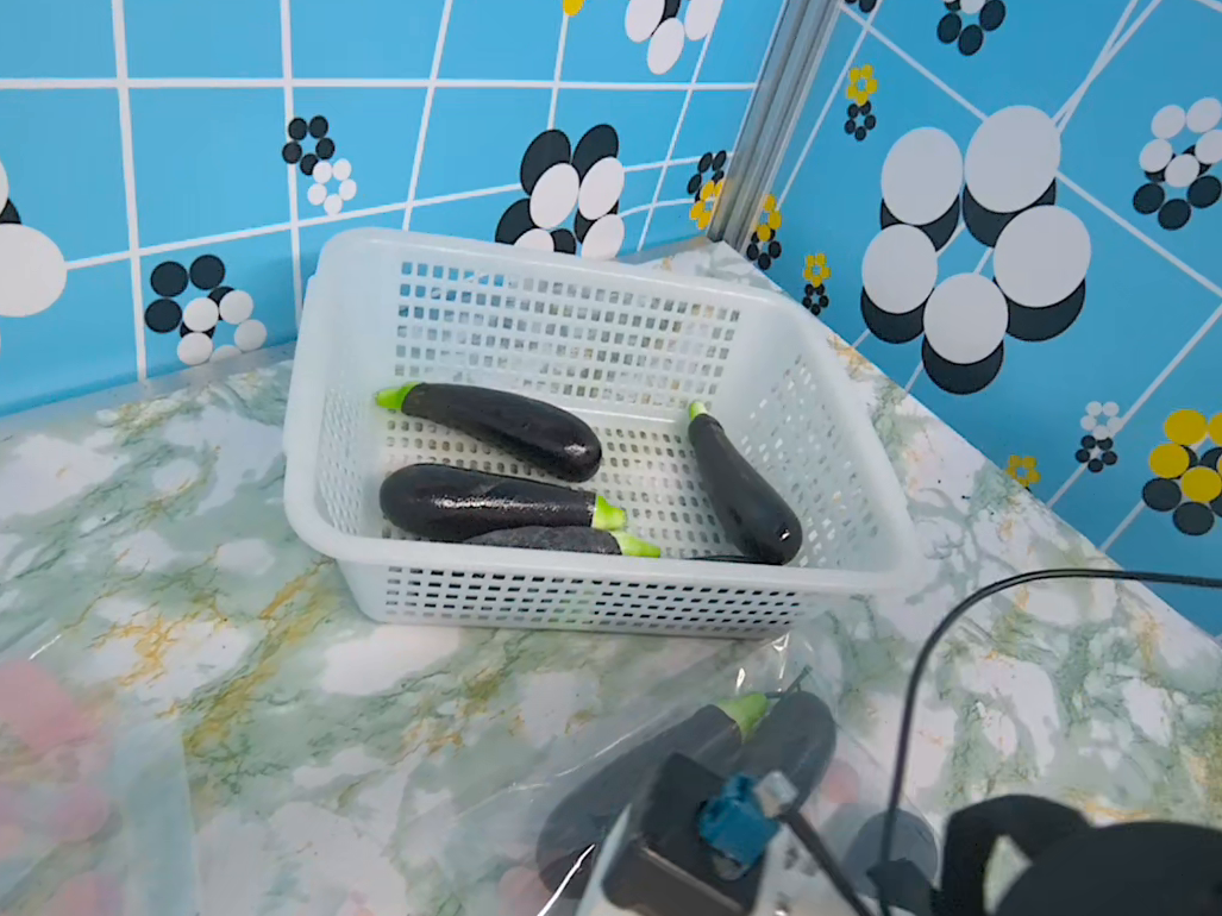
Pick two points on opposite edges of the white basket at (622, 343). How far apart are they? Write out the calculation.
Physical span ≈ 35.8 cm
Edges: (286, 420), (881, 450)
Apparent span = sqrt((881 - 286)^2 + (450 - 420)^2) = 596 px
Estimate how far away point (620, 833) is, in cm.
20.6
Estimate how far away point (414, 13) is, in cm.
53.1
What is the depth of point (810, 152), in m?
0.828
